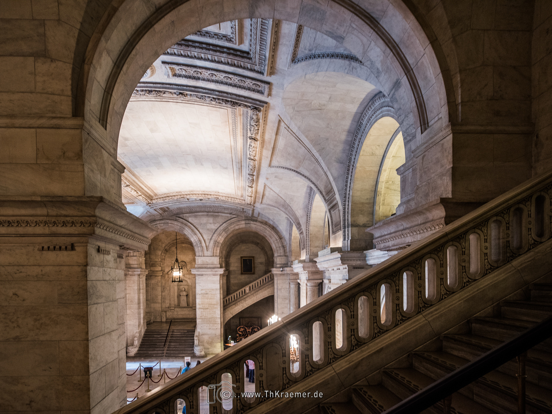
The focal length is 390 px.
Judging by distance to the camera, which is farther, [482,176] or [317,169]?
[317,169]

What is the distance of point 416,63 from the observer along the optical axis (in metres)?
3.96

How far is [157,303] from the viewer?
21680 mm

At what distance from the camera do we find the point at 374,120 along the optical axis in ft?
22.1

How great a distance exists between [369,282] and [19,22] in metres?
3.45

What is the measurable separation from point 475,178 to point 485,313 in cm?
126

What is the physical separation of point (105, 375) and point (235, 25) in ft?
15.3

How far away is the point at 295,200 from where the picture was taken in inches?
507

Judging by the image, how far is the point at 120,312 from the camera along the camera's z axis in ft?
14.1

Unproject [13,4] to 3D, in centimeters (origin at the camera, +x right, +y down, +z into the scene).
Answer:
(-212, -164, 306)

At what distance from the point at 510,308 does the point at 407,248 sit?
83 centimetres

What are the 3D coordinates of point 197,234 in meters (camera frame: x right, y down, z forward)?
(-3.72, 1.28, 18.32)

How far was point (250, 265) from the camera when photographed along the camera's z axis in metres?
21.5

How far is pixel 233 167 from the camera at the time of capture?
38.1 ft

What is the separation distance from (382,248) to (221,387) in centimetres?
277

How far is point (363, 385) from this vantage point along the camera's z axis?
9.15 ft

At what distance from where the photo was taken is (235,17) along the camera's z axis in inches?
169

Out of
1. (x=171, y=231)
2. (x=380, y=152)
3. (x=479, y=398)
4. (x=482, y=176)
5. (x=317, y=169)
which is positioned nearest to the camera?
(x=479, y=398)

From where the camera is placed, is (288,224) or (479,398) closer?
(479,398)

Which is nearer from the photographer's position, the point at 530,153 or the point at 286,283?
the point at 530,153

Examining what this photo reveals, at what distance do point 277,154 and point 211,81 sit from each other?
319 centimetres

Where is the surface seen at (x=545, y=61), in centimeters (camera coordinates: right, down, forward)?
(242, -131, 356)

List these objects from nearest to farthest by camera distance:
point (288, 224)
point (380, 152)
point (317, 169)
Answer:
1. point (380, 152)
2. point (317, 169)
3. point (288, 224)
